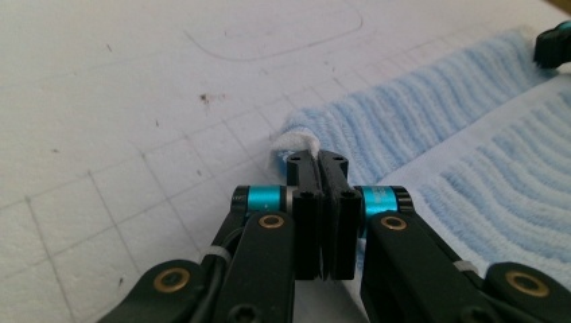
Q: How far off is the spot at (89, 69) from whoever took this picture? (Unit: mm) Tell me briefly.
A: 140 mm.
Q: What's the extra depth of the spot at (515, 217) beyond the spot at (31, 228)? (Unit: mm) Answer in a sentence.
A: I'd say 51 mm.
Q: So how far away from us is the spot at (459, 106) in this picture? (Unit: mm) Tell me briefly.
A: Close to 195 mm.
Q: Work out how far the spot at (271, 90) is from the camera's viewpoint. (Unit: mm) Answer in a sentence.
A: It's roughly 163 mm from the lens.
Q: Estimate the distance from the camera to the spot at (175, 85). (Unit: mm) Answer in a sentence.
A: The depth is 148 mm.
Q: Depth estimate for the spot at (427, 187), please. (Unit: mm) Answer in a sentence.
A: I'd say 143 mm.
